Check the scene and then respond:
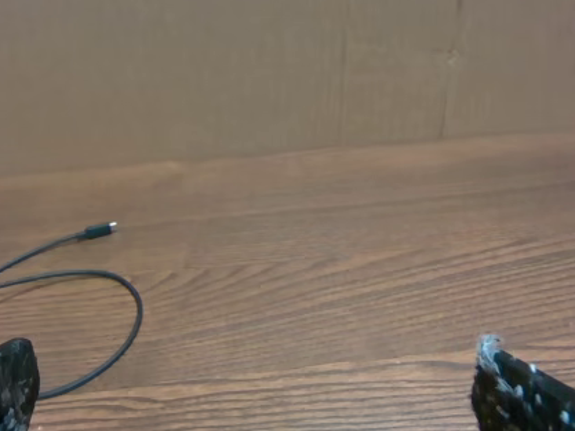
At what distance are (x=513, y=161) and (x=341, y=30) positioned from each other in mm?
272

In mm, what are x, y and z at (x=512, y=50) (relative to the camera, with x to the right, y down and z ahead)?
(298, -220, 605)

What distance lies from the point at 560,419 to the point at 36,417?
0.978 ft

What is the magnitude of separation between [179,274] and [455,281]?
0.235 meters

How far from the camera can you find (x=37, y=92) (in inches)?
21.44

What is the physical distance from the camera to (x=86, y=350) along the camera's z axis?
319 mm

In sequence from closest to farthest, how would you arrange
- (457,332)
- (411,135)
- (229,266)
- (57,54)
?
1. (457,332)
2. (229,266)
3. (57,54)
4. (411,135)

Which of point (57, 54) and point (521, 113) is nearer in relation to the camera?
point (57, 54)

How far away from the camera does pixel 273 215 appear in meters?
0.477

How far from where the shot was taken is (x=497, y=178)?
540 mm

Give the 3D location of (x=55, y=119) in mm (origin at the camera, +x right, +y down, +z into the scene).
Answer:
(-303, -126, 564)

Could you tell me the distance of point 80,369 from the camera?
0.997 ft

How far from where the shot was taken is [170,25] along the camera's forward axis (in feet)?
1.738

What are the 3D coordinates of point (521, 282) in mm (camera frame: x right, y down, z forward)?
(191, 55, 377)

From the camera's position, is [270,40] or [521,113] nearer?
[270,40]

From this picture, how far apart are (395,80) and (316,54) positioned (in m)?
0.114

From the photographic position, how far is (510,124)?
2.159 ft

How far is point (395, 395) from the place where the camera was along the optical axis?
0.286m

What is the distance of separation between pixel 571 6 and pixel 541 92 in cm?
11.2

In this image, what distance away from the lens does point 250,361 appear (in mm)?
310

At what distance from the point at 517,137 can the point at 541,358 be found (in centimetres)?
42.7

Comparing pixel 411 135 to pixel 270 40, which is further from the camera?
pixel 411 135

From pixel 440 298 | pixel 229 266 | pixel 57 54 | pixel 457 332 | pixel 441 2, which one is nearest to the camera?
pixel 457 332
